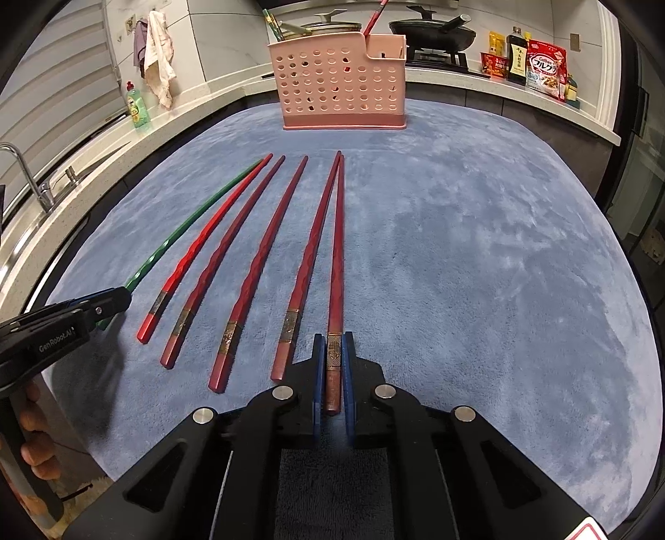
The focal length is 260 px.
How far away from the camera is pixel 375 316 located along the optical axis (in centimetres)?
13.4

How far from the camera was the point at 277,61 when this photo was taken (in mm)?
255

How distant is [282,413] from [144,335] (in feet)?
0.415

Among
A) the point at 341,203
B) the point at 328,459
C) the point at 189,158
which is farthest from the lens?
the point at 189,158

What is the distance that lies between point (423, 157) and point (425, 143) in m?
0.044

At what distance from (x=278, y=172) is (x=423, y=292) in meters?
0.190

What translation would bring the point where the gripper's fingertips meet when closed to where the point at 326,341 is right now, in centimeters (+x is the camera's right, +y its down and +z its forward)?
(-0.5, -0.5, -0.2)

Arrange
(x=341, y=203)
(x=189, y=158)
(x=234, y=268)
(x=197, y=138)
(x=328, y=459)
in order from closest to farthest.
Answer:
(x=328, y=459) → (x=234, y=268) → (x=341, y=203) → (x=189, y=158) → (x=197, y=138)

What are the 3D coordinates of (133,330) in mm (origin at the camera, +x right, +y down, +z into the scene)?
(-144, 36, 140)

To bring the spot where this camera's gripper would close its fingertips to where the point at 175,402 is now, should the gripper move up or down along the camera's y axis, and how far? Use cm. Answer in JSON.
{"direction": "down", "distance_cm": 3.1}

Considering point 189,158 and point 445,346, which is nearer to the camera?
point 445,346

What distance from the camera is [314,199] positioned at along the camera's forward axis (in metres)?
0.205

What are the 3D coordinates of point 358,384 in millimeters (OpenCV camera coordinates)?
(8, 35, 81)

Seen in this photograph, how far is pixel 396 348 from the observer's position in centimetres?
12.1

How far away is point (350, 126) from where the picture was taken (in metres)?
0.313

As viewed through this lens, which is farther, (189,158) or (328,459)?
(189,158)

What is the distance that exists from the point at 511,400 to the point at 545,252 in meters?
0.121

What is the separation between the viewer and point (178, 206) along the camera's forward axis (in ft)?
0.765

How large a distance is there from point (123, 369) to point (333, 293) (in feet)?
0.500

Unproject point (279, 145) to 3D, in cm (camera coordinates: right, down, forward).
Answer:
(-7.2, -17.3, 29.7)

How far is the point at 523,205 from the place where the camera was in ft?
0.598

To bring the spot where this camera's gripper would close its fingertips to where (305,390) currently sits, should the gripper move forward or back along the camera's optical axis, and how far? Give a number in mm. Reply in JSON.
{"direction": "back", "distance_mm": 51}

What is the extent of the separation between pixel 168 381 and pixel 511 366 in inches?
7.38

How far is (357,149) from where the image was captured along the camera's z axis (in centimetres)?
26.3

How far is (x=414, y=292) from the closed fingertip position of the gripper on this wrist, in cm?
5.4

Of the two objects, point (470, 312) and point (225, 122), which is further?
point (225, 122)

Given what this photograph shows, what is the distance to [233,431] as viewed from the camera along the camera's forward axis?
6.0 centimetres
